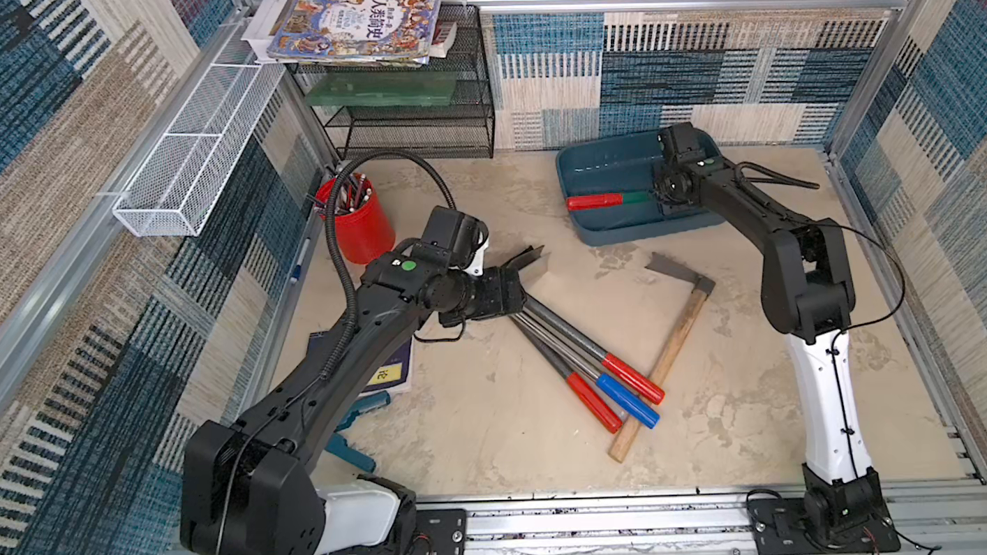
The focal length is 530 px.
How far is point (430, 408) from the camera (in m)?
0.87
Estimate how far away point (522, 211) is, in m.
1.12
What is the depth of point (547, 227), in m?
1.11
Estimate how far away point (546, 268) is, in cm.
103.3
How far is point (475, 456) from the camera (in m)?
0.82
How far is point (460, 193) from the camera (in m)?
1.17
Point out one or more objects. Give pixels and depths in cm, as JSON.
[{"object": "teal plastic clamp tool", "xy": [338, 444], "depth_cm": 82.0}, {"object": "wooden handle dark hoe", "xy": [703, 286], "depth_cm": 98.5}, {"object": "black wire shelf rack", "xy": [361, 132], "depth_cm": 121.1}, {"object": "chrome hoe blue grip", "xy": [627, 400], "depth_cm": 82.4}, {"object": "green tray on shelf", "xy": [332, 88], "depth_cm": 101.0}]
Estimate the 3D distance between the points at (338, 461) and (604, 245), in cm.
58.7
